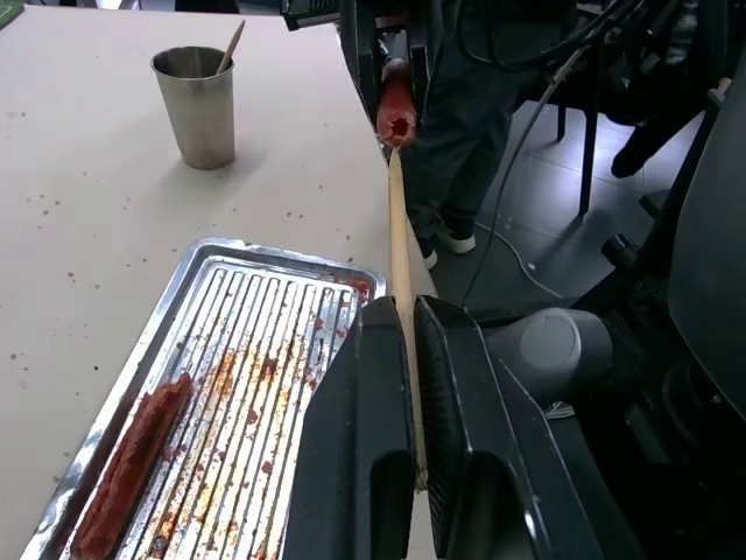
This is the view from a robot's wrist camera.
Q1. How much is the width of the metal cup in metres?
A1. 0.051 m.

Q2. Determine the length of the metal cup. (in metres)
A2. 0.098 m.

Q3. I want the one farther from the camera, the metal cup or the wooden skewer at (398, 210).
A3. The metal cup.

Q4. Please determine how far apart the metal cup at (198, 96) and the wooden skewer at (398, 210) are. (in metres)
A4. 0.289 m.

